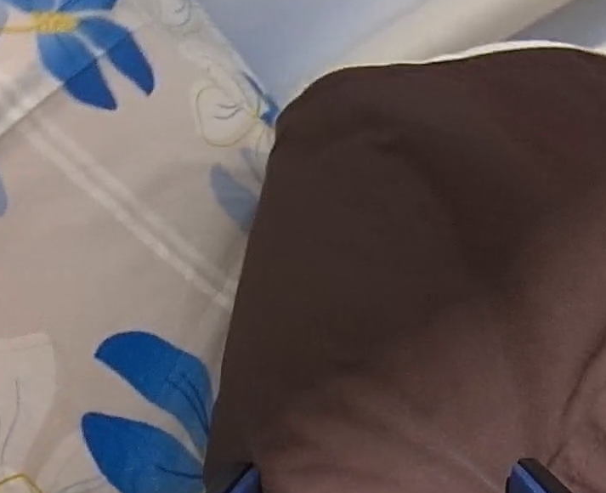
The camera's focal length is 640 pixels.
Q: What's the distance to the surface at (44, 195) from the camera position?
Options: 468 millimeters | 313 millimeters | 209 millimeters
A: 209 millimeters
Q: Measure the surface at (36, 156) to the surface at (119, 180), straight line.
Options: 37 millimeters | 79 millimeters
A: 37 millimeters
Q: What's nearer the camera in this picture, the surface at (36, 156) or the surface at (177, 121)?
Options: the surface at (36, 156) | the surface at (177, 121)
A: the surface at (36, 156)
